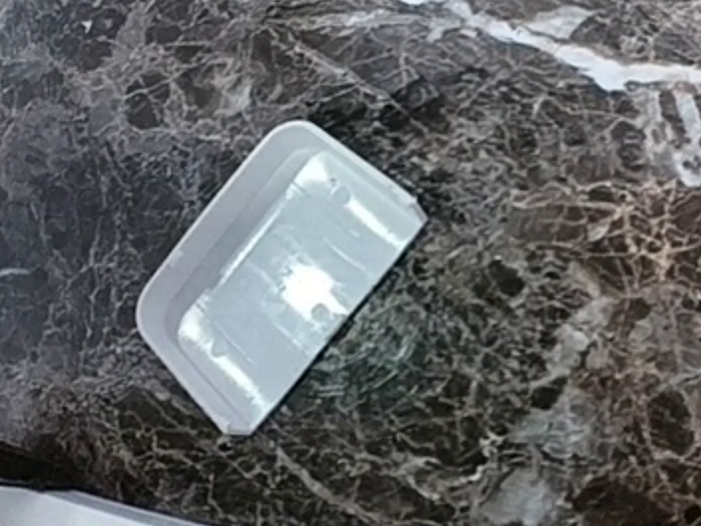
1. How far off is pixel [292, 159] from pixel [185, 316]?
1: 1.6 inches
2: 2.2 inches
1: 1.6 inches
2. 10 inches: is pixel [153, 425] farther than that from the camera?
1: Yes
2: No
2: No
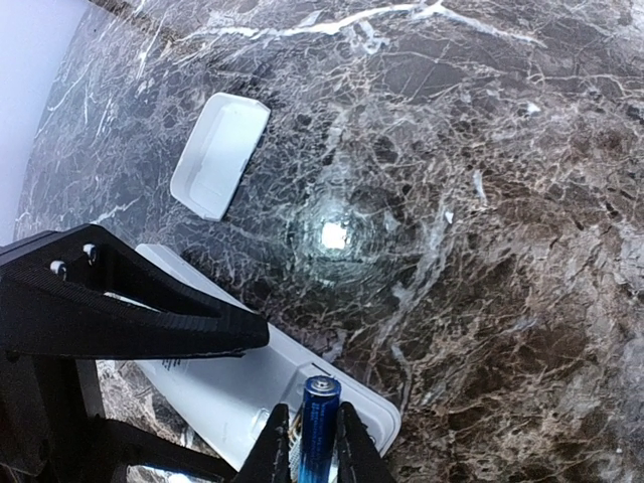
3. How far off is pixel [355, 369] from pixel [160, 56]?
1: 24.7 inches
2: 15.6 inches
3: 9.9 inches
3: 9.9 inches
4. 2 inches: is pixel [401, 60] farther than that from the camera?
1: No
2: Yes
2: Yes
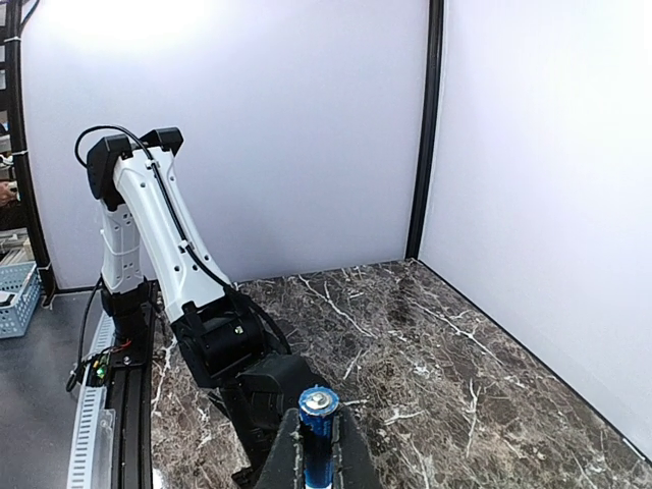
5. How far off is pixel [583, 17] from pixel [432, 184]?
1: 68.1 inches
2: 23.8 inches
3: 33.8 inches
4: 48.0 inches
2: 23.8 inches
6. 20 inches: is pixel [326, 28] farther than that from the camera?
1: Yes
2: No
1: Yes
